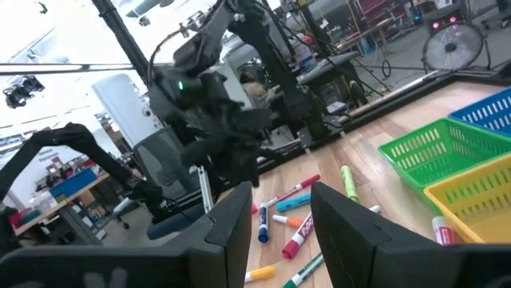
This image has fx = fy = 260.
Suppose the left side of the image were blacked out. Would the part of the blue basket @ (487, 114) be hidden?
No.
For someone behind the camera facing the same way, is the blue basket @ (487, 114) on their right-hand side?
Yes.
